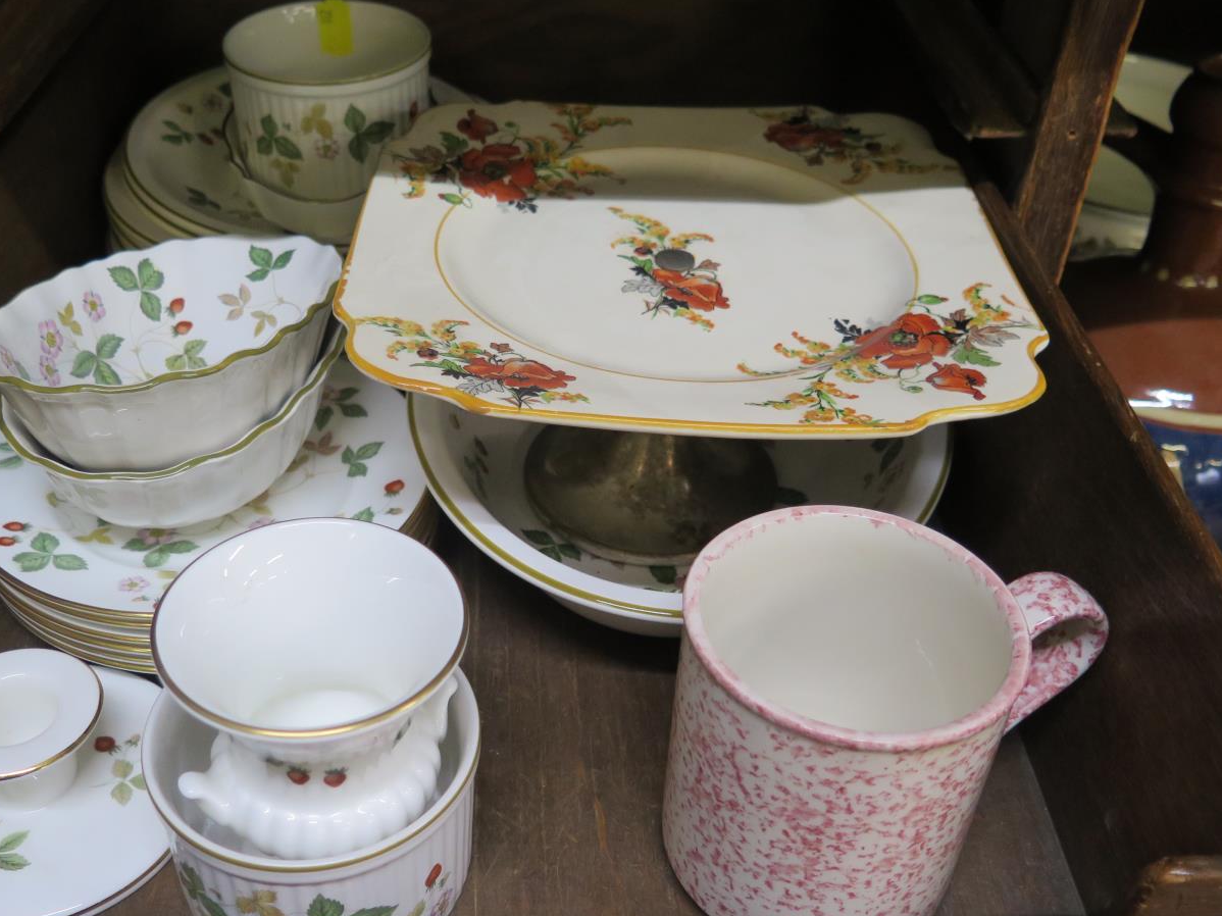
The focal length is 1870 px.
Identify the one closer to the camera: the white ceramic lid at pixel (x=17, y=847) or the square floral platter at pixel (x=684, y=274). the white ceramic lid
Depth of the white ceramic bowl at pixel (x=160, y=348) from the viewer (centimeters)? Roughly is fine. approximately 65 centimeters
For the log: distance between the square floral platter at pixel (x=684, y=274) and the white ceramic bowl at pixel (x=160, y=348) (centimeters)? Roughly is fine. approximately 18 centimeters
